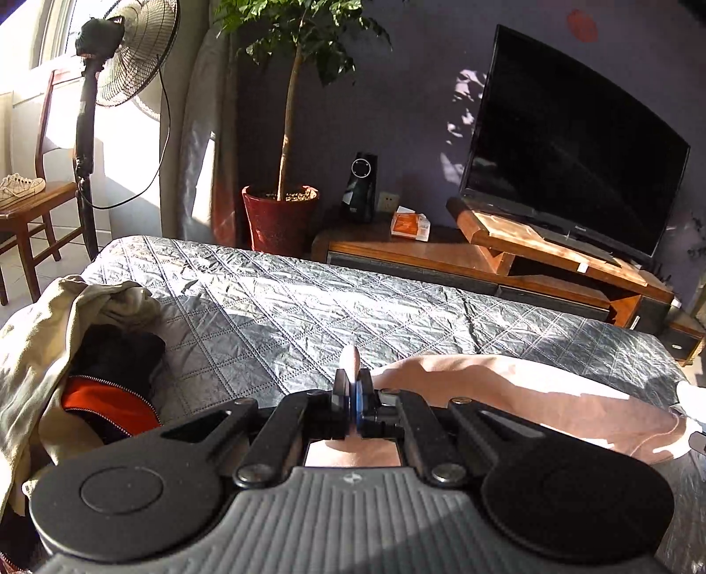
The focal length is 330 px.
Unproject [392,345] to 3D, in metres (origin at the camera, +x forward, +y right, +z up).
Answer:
(0.414, 0.052, -0.058)

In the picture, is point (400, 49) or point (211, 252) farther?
point (400, 49)

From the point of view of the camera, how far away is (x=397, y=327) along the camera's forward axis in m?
0.448

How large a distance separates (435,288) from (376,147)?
0.862 meters

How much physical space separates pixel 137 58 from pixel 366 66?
0.809 meters

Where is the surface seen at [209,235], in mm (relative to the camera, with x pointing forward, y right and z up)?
(1035, -484, 221)

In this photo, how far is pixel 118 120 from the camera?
75.8cm

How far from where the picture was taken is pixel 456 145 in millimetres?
1173

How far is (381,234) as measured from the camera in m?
1.085

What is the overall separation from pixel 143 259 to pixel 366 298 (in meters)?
0.372

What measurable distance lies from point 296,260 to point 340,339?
20.6cm

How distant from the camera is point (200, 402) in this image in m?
0.287

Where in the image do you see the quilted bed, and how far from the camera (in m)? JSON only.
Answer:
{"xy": [397, 309], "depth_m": 0.475}

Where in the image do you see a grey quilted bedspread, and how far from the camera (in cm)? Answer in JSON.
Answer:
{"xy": [309, 309], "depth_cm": 44.7}

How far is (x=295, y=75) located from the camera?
0.776 m

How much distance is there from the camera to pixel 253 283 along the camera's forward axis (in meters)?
0.464

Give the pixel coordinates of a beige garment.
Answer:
[40, 353]

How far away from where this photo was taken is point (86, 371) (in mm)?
212

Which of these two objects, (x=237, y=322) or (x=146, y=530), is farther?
(x=237, y=322)

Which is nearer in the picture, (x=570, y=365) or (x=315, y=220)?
(x=570, y=365)
